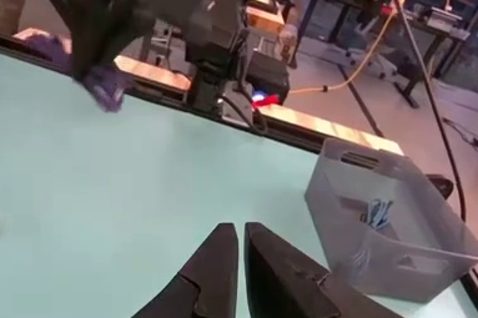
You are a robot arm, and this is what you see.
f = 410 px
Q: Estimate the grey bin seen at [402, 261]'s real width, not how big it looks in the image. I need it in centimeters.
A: Close to 21.2 cm.
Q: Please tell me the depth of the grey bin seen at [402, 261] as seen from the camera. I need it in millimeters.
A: I'd say 395 mm.
